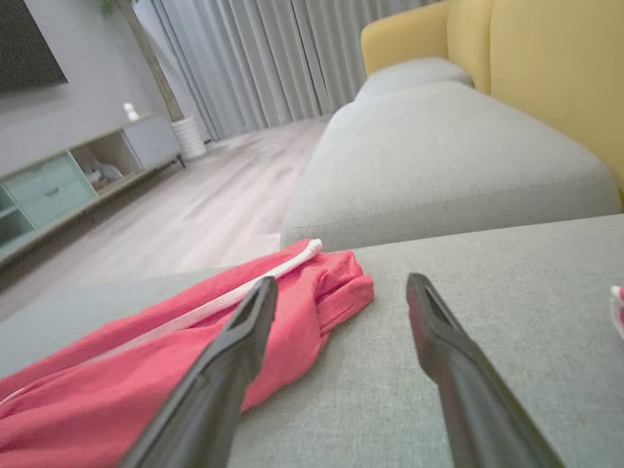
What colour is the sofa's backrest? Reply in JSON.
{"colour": "yellow"}
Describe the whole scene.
Two dark gripper fingers reach over a cushioned seat where a piece of cloth with white trim lies. Behind it are more of the sofa, a wood-look floor and long curtains. On the left are a low cabinet, a potted plant and part of a dark screen on the wall.
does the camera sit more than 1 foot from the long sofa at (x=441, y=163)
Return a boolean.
True
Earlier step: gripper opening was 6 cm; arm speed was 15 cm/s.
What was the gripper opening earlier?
The gripper opening was 6 cm.
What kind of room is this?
It looks like a living room.
